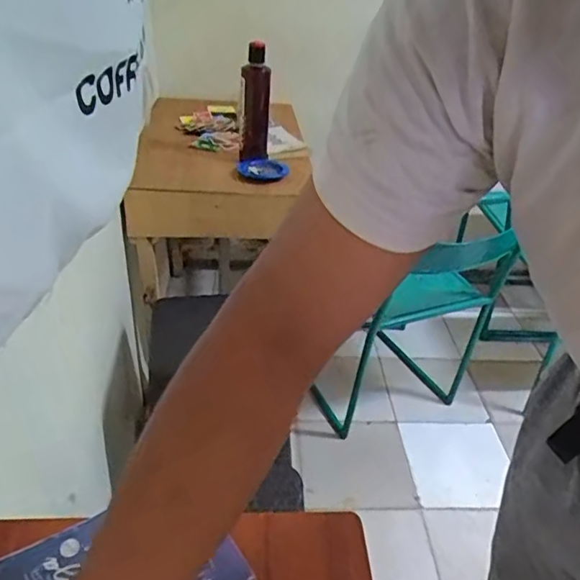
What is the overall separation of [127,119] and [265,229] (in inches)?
25.96

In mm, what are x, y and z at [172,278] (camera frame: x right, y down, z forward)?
(-460, -44, 2185)

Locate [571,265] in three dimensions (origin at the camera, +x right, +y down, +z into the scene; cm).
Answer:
(15.0, -1.3, 29.8)

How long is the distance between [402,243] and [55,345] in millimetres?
1083

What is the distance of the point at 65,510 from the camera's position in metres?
1.35

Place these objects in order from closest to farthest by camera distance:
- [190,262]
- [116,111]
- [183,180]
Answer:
[116,111] → [183,180] → [190,262]

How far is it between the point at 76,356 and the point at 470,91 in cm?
120.4

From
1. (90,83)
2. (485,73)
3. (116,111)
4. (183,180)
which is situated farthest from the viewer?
(183,180)

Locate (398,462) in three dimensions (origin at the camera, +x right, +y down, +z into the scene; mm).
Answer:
(298, 474, 1535)

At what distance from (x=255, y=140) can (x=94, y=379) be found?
72.2 centimetres

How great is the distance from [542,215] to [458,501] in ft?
4.53

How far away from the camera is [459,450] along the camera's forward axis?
1.60 meters

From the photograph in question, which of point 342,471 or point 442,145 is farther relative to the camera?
point 342,471

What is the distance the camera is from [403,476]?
1.50 meters

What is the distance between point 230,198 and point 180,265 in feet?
2.77

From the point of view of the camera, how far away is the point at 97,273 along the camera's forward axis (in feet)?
3.98

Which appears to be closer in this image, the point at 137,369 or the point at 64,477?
the point at 64,477

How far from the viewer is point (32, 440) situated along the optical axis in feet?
4.13

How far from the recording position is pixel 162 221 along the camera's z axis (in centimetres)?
129.4

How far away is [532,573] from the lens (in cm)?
58.3

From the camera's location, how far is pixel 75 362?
1.29 meters

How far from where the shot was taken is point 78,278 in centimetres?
116.8

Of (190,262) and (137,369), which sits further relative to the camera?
(190,262)
